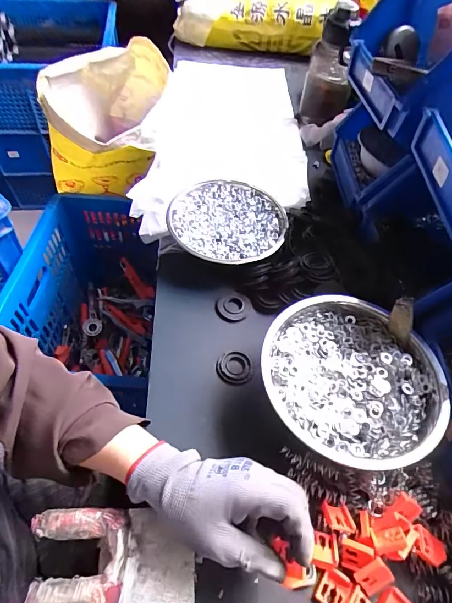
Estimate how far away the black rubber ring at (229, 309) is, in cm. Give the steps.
Edge pixels: (214, 307), (247, 307)
Real size ≈ 4.4 cm
Apparent size = 247 - 214 = 33 px
Focal length ≈ 380 px
Depth = focal length * real size / apparent size = 380 * 4.4 / 33 = 50.7 cm
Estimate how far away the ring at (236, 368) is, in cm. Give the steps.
Edge pixels: (215, 368), (252, 368)
Real size ≈ 4.4 cm
Apparent size = 252 - 215 = 37 px
Depth = focal length * real size / apparent size = 380 * 4.4 / 37 = 45.2 cm
